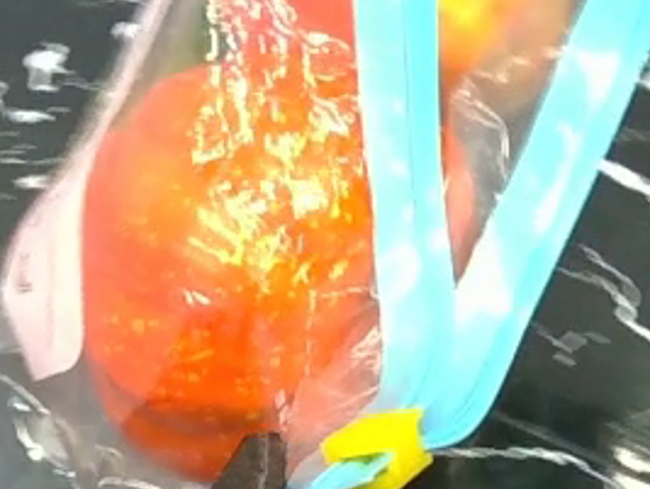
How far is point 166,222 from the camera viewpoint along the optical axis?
0.472 feet

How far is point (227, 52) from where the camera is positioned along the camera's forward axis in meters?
0.148

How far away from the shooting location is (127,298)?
0.480ft

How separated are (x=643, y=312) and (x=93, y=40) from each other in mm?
203

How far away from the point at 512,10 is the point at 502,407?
0.107 m

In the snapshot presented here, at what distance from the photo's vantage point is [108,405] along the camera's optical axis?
0.152m

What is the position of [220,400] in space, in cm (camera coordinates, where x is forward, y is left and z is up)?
(14.1, 1.6, -2.4)

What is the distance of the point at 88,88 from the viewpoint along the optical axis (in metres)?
0.318

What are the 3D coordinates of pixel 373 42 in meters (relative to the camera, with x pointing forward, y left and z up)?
(0.136, -0.007, 0.028)

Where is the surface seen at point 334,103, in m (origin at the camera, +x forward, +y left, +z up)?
(0.142, -0.001, 0.020)

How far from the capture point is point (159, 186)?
14.5cm

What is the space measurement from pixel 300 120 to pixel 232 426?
1.84 inches

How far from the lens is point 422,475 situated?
0.222 metres

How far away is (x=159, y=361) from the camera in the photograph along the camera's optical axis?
14.3 centimetres

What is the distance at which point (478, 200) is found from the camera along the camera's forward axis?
146mm
